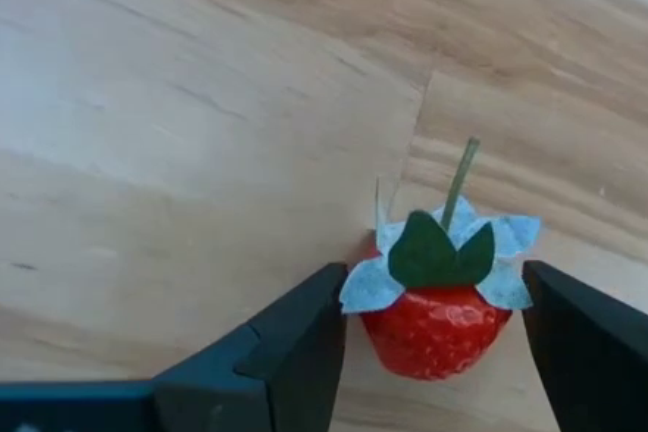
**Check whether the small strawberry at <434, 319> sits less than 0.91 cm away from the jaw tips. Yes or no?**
No

